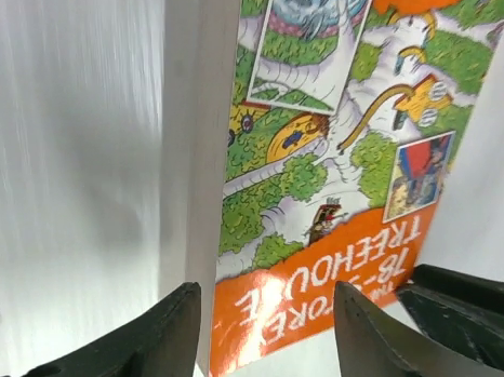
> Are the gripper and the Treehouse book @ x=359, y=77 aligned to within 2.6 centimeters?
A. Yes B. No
B
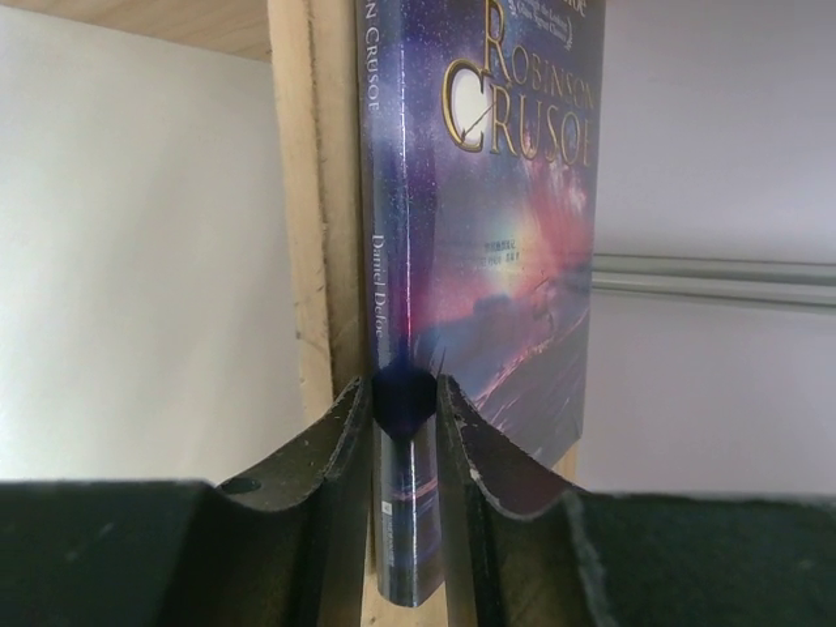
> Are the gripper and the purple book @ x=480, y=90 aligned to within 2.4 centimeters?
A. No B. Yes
A
